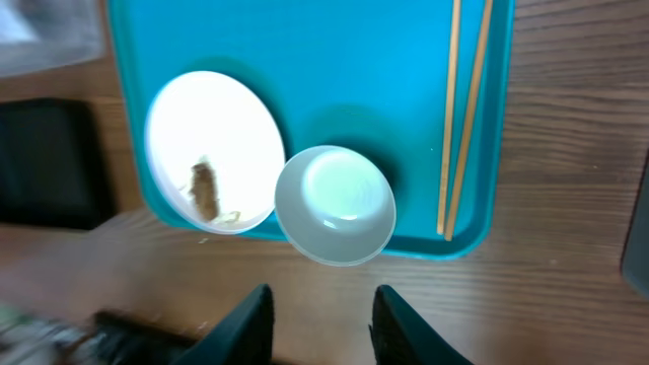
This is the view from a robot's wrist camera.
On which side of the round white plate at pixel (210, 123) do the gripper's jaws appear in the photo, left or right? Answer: right
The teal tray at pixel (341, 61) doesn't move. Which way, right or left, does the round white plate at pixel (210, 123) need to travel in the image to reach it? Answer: right
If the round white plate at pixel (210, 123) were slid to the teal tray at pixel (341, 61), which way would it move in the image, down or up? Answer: up
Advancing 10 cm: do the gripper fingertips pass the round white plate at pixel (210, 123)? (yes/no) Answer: no
